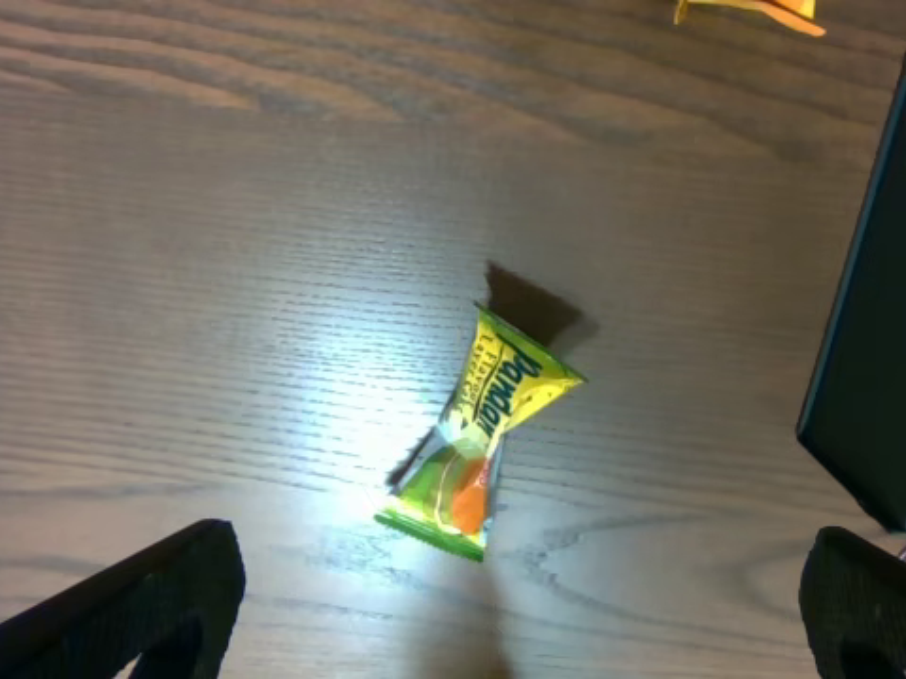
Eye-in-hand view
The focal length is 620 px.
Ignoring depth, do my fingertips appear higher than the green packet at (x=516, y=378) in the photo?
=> no
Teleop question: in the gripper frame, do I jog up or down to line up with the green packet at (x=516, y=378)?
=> down
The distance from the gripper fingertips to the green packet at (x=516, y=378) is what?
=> about 160 mm
